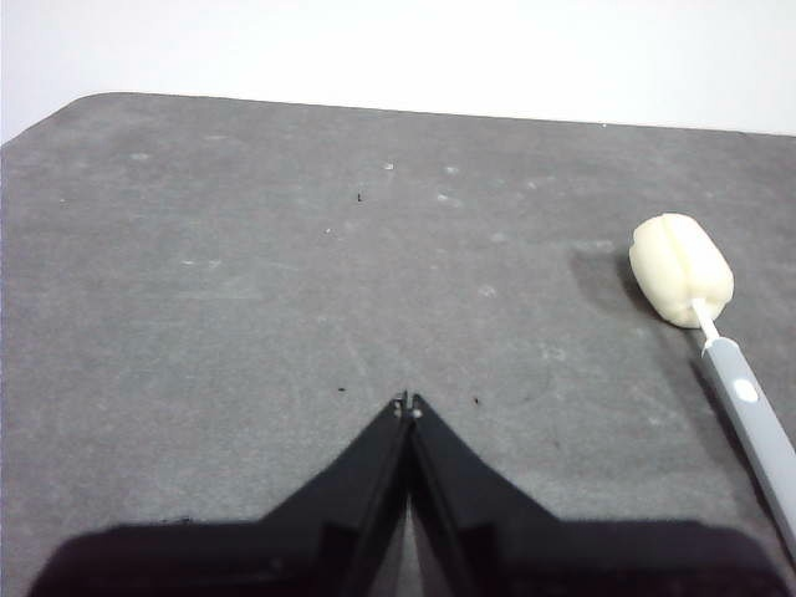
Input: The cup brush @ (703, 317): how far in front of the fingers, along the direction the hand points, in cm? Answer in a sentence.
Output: Moving straight along its axis, the tool tip reaches the level of the cup brush @ (703, 317) after 20.3cm.
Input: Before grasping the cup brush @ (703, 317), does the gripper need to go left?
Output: no
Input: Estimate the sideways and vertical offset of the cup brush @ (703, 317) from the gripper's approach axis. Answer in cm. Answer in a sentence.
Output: To line the gripper up with the cup brush @ (703, 317) in its own frame, it should move 17.8cm right and 5.9cm down.
